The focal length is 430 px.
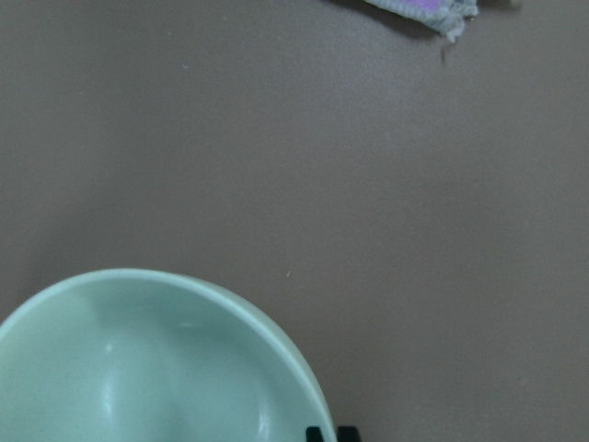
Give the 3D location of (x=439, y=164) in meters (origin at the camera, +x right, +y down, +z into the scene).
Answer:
(0.065, -0.025, 0.191)

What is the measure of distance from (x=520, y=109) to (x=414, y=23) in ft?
0.202

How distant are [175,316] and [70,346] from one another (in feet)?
0.151

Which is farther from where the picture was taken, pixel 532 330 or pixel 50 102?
pixel 50 102

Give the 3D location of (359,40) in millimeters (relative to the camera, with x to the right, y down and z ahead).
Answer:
(29, -83, 196)

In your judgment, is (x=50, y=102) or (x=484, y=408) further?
(x=50, y=102)

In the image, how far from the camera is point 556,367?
0.604 feet

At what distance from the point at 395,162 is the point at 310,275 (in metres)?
0.064

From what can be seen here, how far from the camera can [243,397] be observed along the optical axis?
0.188m

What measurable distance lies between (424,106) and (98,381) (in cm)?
19.2

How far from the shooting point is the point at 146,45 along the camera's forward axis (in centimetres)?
20.4

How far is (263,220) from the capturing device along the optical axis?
19.6 cm

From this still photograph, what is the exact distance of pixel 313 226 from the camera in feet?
0.637

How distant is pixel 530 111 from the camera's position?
0.190 m

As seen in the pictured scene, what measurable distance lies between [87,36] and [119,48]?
1.7 centimetres

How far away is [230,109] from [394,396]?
0.150 metres

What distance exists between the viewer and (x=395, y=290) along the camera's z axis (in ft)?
0.624

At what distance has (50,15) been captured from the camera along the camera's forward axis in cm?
20.8

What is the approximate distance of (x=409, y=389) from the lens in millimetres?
188

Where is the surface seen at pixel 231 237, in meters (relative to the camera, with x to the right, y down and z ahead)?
(-0.030, 0.008, 0.197)
